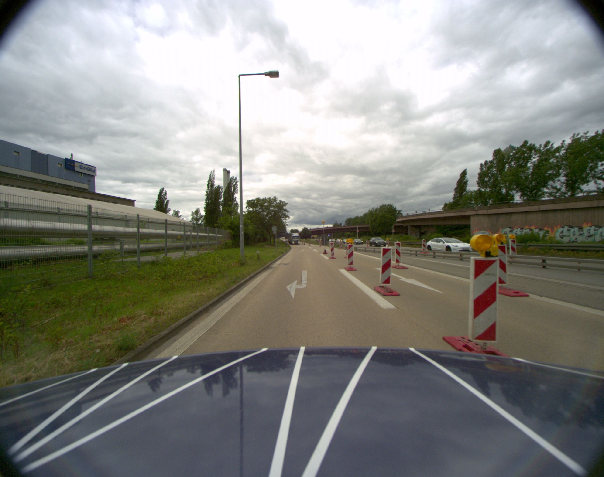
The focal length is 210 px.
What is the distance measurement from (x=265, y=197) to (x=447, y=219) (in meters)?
39.6

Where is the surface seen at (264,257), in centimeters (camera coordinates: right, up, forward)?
(-343, -145, 1859)

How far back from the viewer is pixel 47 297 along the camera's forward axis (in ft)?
18.4

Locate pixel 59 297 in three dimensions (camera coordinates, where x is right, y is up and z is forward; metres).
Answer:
(-6.62, -1.53, 5.76)

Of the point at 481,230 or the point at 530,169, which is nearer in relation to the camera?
the point at 481,230

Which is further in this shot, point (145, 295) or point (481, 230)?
point (481, 230)

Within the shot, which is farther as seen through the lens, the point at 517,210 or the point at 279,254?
the point at 517,210

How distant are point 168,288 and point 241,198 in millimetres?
6498

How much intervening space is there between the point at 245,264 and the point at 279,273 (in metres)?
2.92

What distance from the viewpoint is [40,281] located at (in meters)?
6.88

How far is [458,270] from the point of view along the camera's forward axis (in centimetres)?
1017

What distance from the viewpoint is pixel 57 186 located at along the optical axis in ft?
229

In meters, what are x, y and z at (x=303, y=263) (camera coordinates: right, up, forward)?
(0.03, -1.58, 14.67)

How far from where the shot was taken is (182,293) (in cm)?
641

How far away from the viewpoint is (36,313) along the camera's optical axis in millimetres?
4044

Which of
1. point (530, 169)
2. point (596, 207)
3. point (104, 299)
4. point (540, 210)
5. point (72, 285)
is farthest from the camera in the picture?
point (530, 169)

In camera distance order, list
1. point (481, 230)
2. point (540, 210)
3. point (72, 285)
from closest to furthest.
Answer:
point (72, 285) < point (540, 210) < point (481, 230)

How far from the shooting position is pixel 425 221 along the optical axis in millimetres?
54773

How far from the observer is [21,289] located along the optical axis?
5.53 m

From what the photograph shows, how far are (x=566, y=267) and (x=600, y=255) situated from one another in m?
4.13

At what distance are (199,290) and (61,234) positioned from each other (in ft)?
14.2

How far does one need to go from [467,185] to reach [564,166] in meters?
33.1

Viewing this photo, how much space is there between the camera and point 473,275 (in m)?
2.51
